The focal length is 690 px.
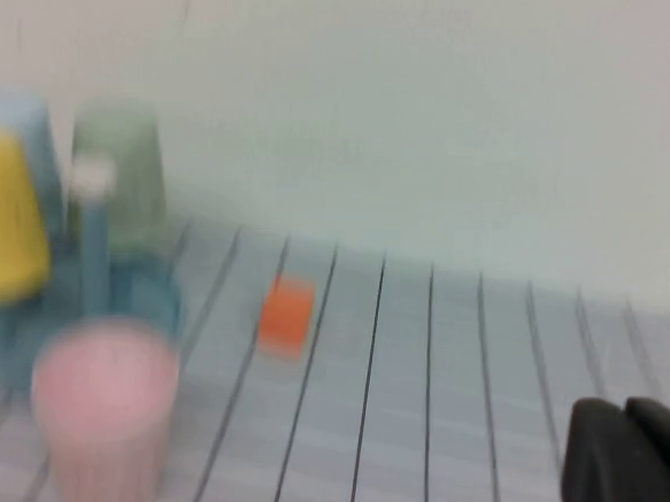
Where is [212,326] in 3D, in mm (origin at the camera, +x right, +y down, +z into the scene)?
(-96, 60, 544)

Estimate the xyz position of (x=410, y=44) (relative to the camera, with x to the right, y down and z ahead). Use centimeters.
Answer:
(6.1, -16.6, 55.8)

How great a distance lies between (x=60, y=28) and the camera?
578 millimetres

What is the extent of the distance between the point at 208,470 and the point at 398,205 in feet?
0.99

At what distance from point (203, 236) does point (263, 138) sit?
108 mm

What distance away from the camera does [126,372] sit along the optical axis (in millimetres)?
428

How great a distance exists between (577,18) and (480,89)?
0.286 feet

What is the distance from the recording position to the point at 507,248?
0.65 m

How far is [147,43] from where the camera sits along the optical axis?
57.6 centimetres

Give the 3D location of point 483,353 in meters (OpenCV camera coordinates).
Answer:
(0.122, 0.084, 0.571)

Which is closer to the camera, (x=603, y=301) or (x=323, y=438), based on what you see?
(x=323, y=438)

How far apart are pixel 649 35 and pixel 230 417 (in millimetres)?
425

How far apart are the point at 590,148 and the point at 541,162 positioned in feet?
0.13

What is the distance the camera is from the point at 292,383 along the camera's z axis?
1.666ft

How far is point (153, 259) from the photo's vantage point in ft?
1.97

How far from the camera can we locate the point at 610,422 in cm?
10.1

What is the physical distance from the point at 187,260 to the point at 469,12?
1.017 feet

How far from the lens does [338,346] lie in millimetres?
550

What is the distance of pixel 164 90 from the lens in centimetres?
59.5
